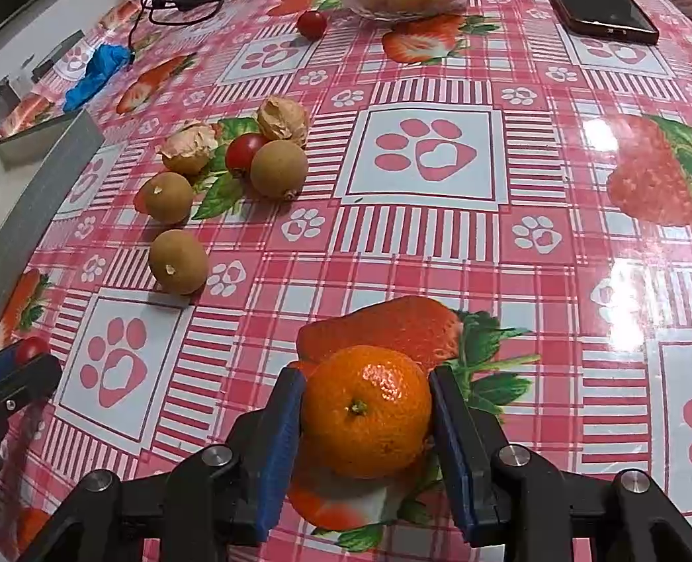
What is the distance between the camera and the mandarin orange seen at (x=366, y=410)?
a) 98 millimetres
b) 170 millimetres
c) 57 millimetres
a

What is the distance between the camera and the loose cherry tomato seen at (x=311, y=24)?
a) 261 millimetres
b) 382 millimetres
a

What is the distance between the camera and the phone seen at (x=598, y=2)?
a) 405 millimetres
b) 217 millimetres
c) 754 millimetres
b

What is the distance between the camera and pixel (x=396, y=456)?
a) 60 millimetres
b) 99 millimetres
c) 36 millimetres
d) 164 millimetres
b

